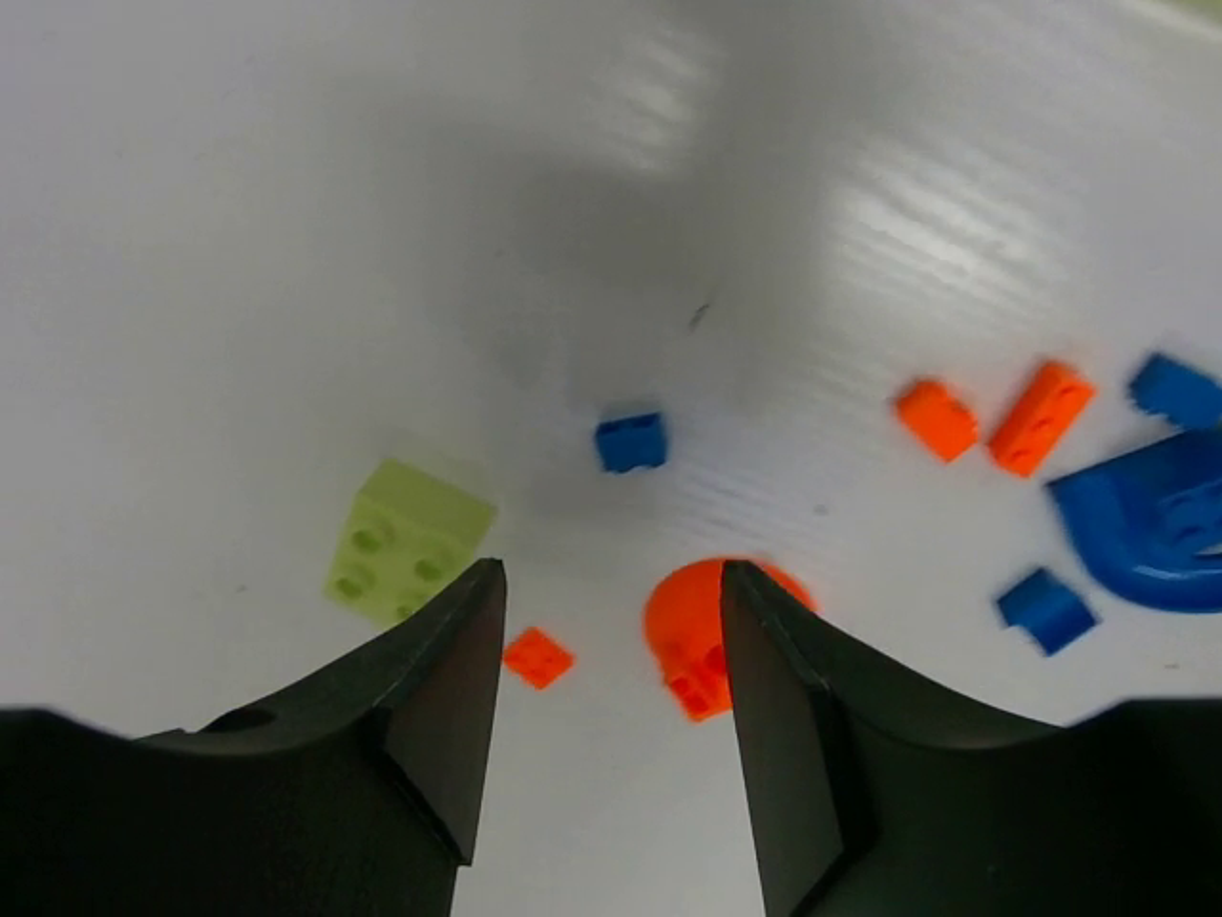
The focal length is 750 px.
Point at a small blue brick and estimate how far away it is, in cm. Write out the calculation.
Position in the image: (1041, 606)
Edge pixels: (1021, 581), (1066, 642)
Apparent size = √((1066 − 1021)² + (642 − 581)²) = 76 px
True size ≈ 1.9 cm
Depth = focal length × true size / apparent size = 750 × 1.9 / 76 = 18.8 cm
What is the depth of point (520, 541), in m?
0.198
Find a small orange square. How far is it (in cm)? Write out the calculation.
Position in the image: (537, 658)
Edge pixels: (514, 641), (558, 675)
Apparent size = √((558 − 514)² + (675 − 641)²) = 56 px
True size ≈ 1.6 cm
Depth = focal length × true size / apparent size = 750 × 1.6 / 56 = 21.4 cm
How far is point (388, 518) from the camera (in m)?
0.180
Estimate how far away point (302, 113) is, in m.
0.154
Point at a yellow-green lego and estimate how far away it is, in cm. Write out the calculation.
Position in the image: (413, 530)
Edge pixels: (370, 616), (439, 479)
Apparent size = √((439 − 370)² + (616 − 479)²) = 153 px
True size ≈ 4.0 cm
Depth = focal length × true size / apparent size = 750 × 4.0 / 153 = 19.6 cm
